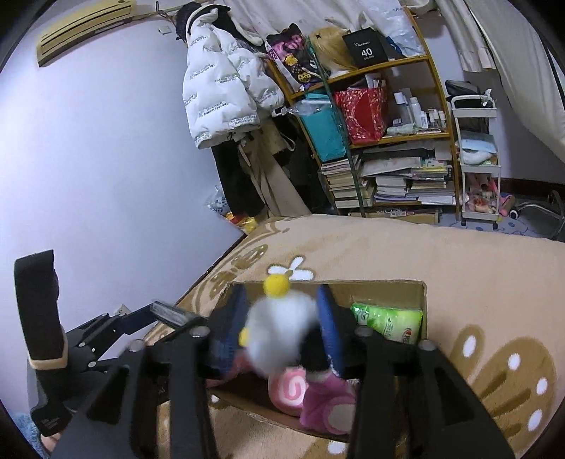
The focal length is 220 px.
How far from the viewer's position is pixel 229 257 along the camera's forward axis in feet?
2.02

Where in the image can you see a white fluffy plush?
(279, 328)

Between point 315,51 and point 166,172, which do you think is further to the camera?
point 166,172

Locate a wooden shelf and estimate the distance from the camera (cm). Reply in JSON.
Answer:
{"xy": [406, 139], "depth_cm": 73.3}

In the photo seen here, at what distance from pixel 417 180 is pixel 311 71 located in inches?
27.59

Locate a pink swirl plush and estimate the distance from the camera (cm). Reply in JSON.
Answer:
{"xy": [287, 386], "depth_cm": 18.4}

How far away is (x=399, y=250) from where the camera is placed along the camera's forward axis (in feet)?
1.13

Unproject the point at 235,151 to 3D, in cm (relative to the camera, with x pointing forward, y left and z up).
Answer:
(102.6, 23.3, 41.9)

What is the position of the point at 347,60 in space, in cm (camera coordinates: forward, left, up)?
(67.2, -27.9, 73.9)

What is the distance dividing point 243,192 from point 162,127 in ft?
2.14

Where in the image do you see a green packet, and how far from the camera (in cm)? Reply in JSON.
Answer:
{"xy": [390, 322], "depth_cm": 17.3}

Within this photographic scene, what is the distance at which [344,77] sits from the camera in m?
0.70

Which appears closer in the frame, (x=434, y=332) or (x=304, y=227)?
(x=434, y=332)

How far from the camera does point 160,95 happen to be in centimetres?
97.7

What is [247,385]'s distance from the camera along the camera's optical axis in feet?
0.79

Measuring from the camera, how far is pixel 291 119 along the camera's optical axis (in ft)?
3.61

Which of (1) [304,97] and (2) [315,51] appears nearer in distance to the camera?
(2) [315,51]

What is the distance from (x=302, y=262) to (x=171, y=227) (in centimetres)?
98.4

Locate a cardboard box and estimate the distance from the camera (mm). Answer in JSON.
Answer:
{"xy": [420, 293], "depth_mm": 167}

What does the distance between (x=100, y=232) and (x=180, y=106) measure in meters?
0.88

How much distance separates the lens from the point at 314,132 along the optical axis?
0.90 m

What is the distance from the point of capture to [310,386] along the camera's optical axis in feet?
0.41
